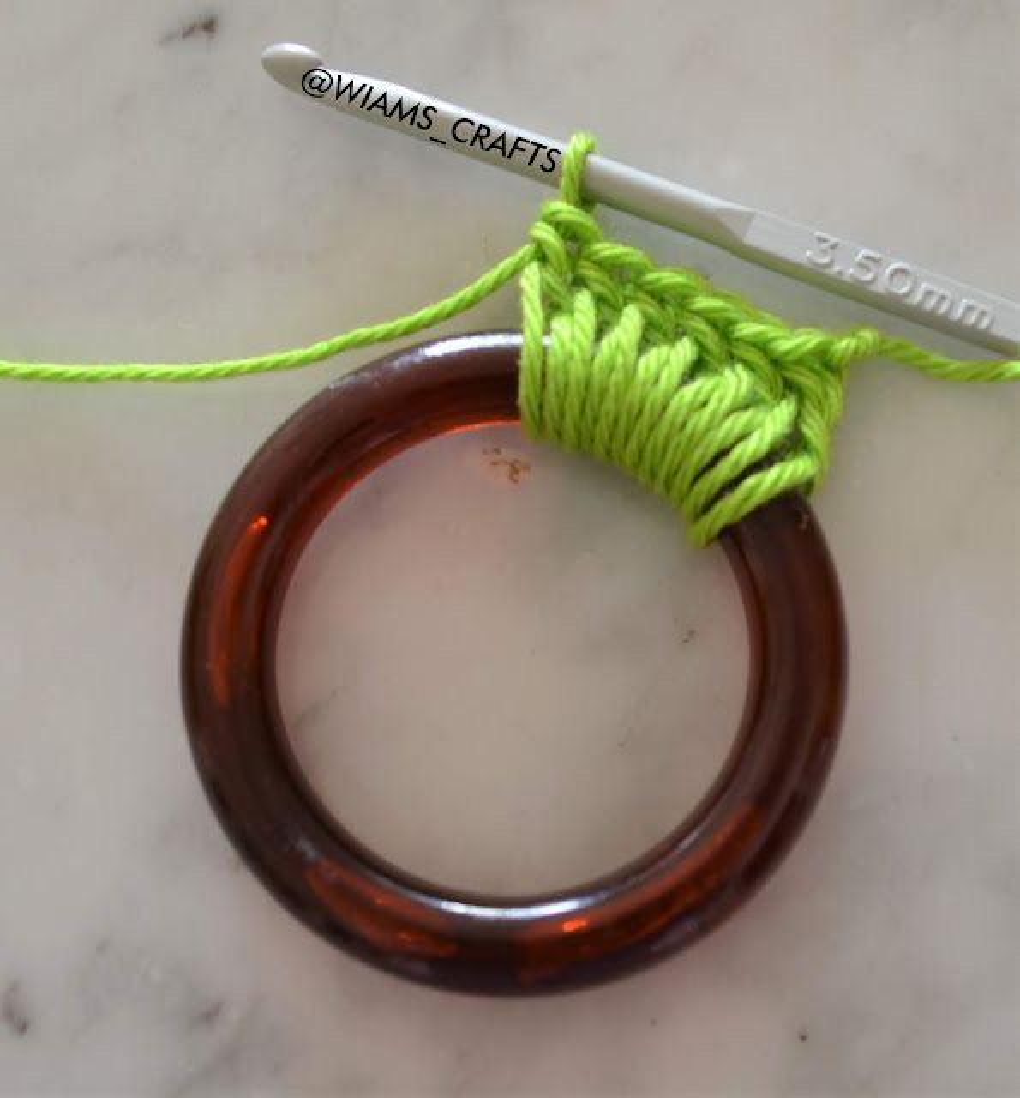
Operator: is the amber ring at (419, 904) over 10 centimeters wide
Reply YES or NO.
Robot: NO
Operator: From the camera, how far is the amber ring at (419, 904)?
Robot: Depth: 16.6 centimeters.
